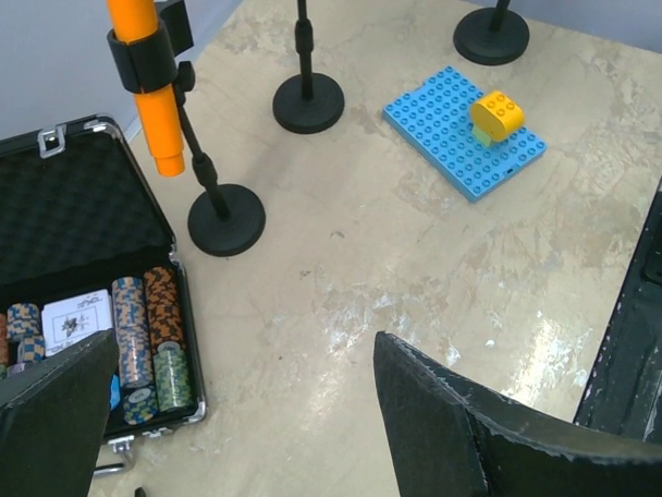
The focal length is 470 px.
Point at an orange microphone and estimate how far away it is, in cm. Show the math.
Position in the image: (138, 33)
Edge pixels: (130, 91), (174, 77)
Apparent size = √((174 − 130)² + (91 − 77)²) = 46 px
Real size ≈ 3.6 cm
Distance from the camera = focal length × real size / apparent size = 470 × 3.6 / 46 = 36.8 cm
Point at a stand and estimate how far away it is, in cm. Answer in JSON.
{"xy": [308, 102], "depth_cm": 70.9}
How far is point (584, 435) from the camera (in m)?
0.072
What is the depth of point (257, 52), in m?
0.786
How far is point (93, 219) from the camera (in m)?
0.559
